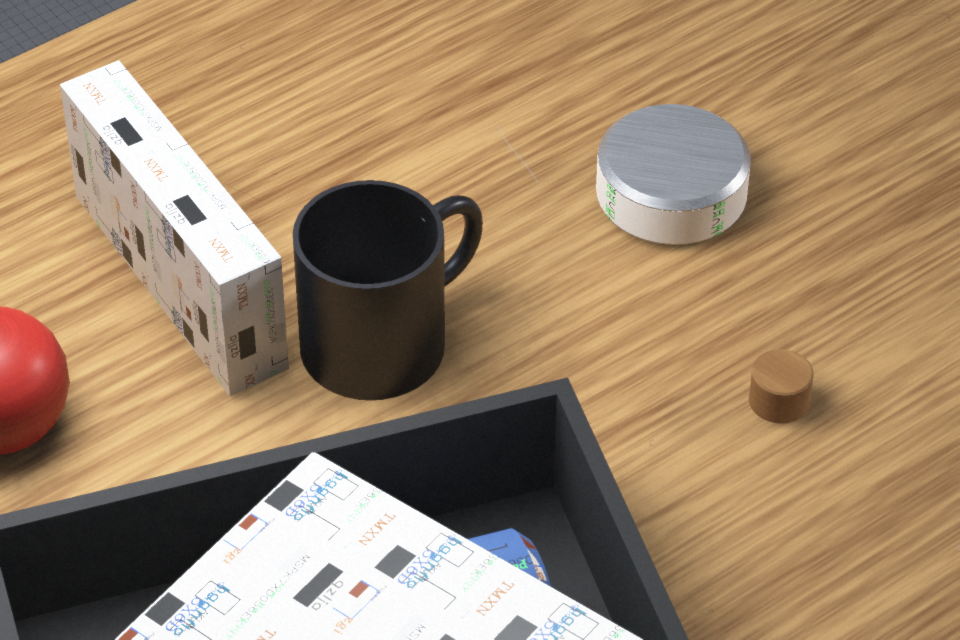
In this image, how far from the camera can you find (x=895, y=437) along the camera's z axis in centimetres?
145.5

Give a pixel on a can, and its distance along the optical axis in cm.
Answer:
(672, 174), 153.7 cm

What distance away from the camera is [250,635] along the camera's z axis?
1245 mm

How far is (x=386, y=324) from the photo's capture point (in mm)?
1428

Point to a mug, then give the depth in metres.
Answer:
[380,318], 1.424 metres

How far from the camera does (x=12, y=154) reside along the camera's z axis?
1595 mm

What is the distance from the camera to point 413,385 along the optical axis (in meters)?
1.473

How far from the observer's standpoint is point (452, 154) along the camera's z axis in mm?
1597

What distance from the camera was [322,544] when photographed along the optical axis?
1.272 metres

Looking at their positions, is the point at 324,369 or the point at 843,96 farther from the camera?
the point at 843,96

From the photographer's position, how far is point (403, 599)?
1.233 meters

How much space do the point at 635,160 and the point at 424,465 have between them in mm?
255

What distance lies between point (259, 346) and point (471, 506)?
0.143 meters

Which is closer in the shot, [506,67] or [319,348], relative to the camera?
[319,348]

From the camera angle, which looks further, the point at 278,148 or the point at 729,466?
the point at 278,148

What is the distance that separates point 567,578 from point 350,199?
23.5 centimetres

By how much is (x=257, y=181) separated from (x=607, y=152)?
200 millimetres

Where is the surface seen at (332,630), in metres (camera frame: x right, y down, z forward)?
(-0.065, 0.137, 1.233)

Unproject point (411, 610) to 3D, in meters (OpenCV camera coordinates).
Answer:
(-0.030, 0.128, 1.227)
